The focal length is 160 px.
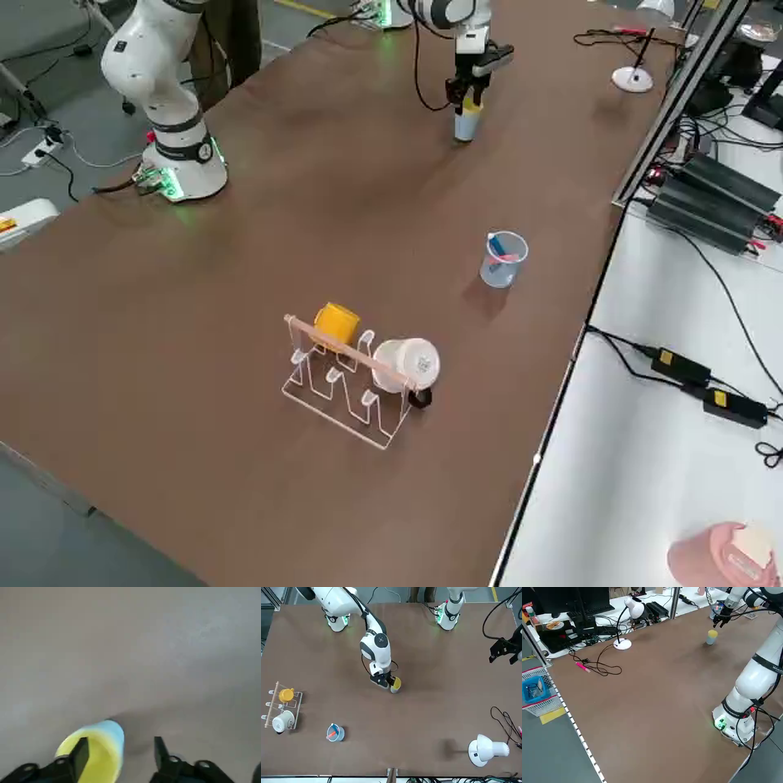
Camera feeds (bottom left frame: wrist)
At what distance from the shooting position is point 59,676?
0.947ft

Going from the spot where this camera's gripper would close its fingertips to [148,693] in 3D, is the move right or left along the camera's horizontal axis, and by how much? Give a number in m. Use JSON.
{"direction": "right", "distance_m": 0.040}

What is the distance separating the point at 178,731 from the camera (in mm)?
273

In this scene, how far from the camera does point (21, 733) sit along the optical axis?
0.967 feet

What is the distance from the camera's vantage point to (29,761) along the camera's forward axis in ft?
0.967

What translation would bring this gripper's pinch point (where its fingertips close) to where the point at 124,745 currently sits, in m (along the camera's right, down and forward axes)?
(-0.003, 0.053, 0.125)

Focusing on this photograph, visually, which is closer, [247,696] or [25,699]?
[247,696]

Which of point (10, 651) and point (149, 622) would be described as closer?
point (149, 622)

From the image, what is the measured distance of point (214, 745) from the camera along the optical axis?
0.269 meters

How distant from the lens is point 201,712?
27.0cm

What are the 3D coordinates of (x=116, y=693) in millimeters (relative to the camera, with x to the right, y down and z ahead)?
(-26, 14, 281)

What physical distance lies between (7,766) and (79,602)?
33.5cm

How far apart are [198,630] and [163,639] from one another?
6.1cm

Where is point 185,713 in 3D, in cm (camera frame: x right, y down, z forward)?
(9.4, 4.8, 27.2)

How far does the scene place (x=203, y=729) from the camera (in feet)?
0.885

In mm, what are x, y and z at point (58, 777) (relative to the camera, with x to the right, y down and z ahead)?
(-38, 48, 82)

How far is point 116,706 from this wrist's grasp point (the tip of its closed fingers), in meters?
0.128

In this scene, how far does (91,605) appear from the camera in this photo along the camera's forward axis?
283mm

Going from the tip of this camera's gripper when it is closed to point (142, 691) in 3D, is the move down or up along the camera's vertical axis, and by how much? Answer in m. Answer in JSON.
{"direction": "up", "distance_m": 0.045}

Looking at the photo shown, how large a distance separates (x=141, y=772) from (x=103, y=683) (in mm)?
173

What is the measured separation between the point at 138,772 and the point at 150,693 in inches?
5.55

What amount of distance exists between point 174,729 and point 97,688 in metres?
0.154

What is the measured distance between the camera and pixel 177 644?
0.272 meters

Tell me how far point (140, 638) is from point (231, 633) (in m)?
0.155

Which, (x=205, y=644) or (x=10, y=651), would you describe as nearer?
(x=205, y=644)
